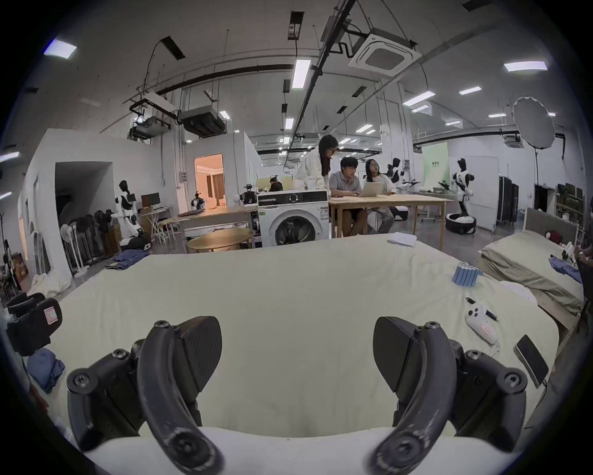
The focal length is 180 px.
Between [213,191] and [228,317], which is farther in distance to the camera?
[213,191]

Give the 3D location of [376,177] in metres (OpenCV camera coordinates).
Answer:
(1.169, -0.885, 2.306)

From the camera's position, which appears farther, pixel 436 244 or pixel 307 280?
pixel 436 244

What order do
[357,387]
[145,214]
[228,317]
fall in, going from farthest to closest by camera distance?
1. [145,214]
2. [228,317]
3. [357,387]

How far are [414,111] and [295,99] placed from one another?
5.655 metres

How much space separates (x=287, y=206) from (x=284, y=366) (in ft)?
4.014

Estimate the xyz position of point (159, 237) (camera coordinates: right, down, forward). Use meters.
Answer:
(-3.332, 0.002, 3.437)

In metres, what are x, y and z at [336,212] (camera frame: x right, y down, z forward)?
(0.356, -0.222, 1.526)

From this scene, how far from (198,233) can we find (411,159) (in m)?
7.291

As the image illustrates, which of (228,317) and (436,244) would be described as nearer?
(228,317)

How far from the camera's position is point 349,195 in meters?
2.055

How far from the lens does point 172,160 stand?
15.024 feet

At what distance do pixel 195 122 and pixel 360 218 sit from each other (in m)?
5.294

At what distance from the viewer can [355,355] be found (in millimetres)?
282

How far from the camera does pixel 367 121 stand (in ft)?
21.345

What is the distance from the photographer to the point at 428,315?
33.8 cm

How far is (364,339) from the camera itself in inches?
12.57

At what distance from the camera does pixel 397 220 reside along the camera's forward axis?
12.848 ft

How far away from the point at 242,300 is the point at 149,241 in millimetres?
3746

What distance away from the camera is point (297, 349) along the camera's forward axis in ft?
1.035

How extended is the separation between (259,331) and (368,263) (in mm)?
497

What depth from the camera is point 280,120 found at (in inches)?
297.85

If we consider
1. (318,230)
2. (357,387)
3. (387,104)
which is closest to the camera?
(357,387)
